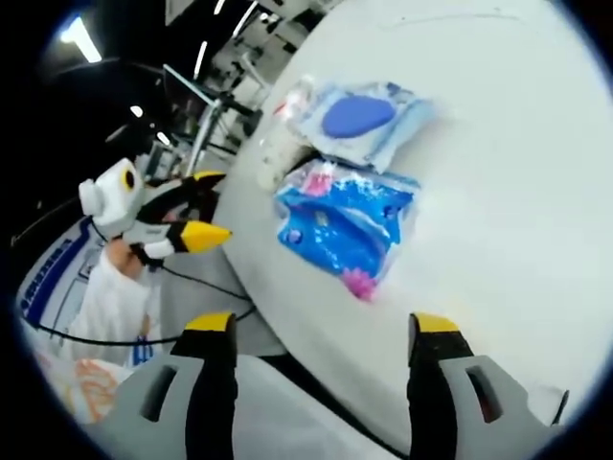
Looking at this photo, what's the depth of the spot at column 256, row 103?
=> The depth is 158.6 cm.
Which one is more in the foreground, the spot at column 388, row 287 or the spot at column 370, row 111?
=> It looks like the spot at column 388, row 287 is nearer.
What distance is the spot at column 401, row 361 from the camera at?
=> Somewhere near 12.7 cm.
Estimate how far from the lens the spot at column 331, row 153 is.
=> The camera is 19.6 cm from the spot at column 331, row 153.
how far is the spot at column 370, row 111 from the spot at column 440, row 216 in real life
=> Close to 13.4 cm.
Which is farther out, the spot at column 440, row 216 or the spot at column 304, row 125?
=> That would be the spot at column 304, row 125.
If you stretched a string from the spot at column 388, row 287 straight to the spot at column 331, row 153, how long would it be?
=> approx 13.7 cm
